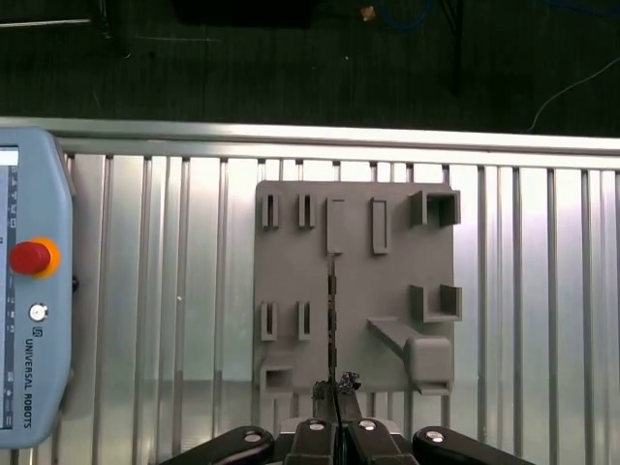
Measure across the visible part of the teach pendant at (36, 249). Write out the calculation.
Physical size ≈ 28.9 cm
Endpoints: (36, 129), (36, 445)
Apparent size = 445 − 129 = 316 px
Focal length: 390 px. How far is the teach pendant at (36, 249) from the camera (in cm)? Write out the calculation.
Distance = focal length × physical size ÷ apparent size = 390 × 28.9 ÷ 316 = 35.7 cm
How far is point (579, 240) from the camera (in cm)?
41.9
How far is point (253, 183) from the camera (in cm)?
40.3
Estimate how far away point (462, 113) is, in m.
1.273
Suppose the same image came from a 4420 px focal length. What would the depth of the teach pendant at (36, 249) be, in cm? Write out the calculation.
Distance = focal length × physical size ÷ apparent size = 4420 × 28.9 ÷ 316 = 404.2 cm
